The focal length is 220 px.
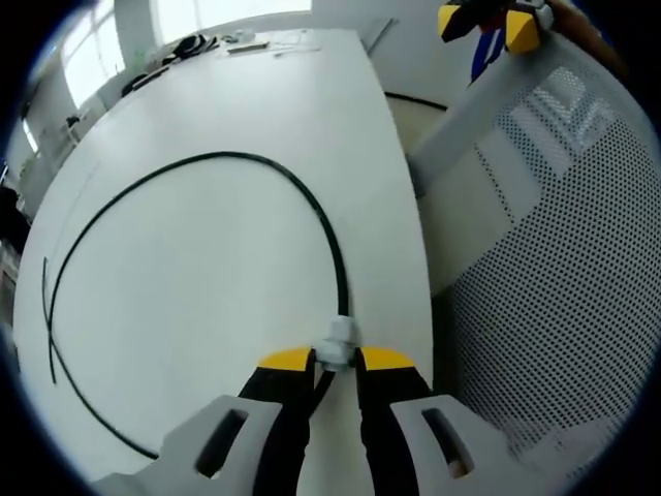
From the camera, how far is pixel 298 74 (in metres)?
0.333

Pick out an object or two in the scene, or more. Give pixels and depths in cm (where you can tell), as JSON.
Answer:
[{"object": "white table", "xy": [227, 279], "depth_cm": 14.4}, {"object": "black cable", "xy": [240, 155]}, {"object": "white cable gland", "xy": [338, 339]}]

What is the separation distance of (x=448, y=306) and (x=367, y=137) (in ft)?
0.647

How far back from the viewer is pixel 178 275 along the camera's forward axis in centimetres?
14.2

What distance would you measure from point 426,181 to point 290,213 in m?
0.137

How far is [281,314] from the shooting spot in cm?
13.7

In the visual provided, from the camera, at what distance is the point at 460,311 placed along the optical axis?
5.73 inches

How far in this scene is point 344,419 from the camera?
0.107 metres

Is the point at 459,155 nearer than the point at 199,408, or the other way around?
the point at 199,408

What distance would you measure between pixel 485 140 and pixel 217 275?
0.810ft

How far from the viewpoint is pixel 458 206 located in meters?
0.168

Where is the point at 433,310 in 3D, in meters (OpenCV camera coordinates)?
(0.077, 0.047, 0.153)

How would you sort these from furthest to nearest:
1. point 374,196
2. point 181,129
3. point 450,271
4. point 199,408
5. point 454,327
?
point 181,129
point 374,196
point 450,271
point 454,327
point 199,408

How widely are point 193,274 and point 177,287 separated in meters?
0.019

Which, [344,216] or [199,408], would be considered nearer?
[199,408]

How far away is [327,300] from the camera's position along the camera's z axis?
143 millimetres

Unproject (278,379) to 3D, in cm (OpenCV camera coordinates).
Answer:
(-2.2, 5.1, 7.2)

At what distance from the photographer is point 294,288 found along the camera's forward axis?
145 mm
